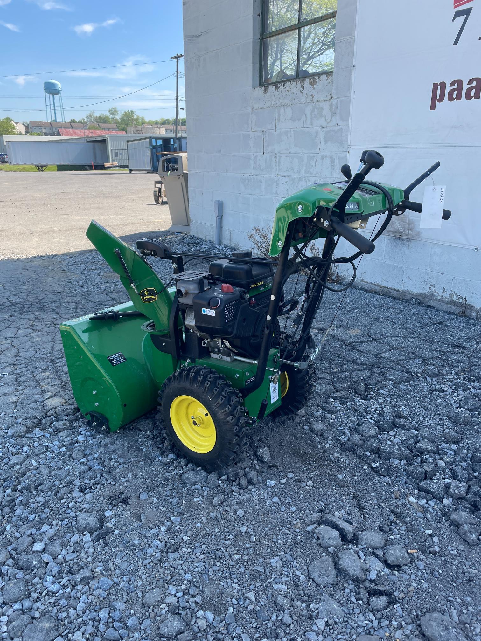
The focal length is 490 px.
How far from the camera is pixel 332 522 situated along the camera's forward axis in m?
2.45

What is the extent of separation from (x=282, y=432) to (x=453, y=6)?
4.45 meters

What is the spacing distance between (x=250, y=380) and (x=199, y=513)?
2.49 ft

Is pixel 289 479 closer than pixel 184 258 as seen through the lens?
Yes

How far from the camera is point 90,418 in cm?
324

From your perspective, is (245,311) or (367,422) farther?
(367,422)

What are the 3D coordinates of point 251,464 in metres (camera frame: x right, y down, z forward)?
(0.07, 0.86, 2.92)

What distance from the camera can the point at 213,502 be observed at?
2609 millimetres

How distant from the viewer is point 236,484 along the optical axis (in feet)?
9.04

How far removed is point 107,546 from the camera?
7.64 ft

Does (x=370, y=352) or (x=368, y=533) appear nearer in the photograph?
(x=368, y=533)

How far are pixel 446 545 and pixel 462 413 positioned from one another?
1309 mm

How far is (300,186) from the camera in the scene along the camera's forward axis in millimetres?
6945

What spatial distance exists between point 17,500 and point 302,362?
172cm

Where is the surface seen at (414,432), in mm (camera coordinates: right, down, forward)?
(1137, 737, 3199)

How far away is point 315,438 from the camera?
10.4 ft

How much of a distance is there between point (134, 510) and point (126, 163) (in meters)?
46.8

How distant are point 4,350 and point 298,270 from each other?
126 inches

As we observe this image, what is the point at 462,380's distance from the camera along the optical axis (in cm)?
386

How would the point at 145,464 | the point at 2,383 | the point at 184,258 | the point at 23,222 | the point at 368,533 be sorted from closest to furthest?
the point at 368,533
the point at 145,464
the point at 2,383
the point at 184,258
the point at 23,222

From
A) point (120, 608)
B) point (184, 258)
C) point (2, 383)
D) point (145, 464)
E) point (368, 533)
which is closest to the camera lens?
point (120, 608)

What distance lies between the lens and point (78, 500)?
2637mm

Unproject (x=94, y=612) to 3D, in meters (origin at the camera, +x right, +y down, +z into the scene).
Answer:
(-0.59, 1.19, 1.99)
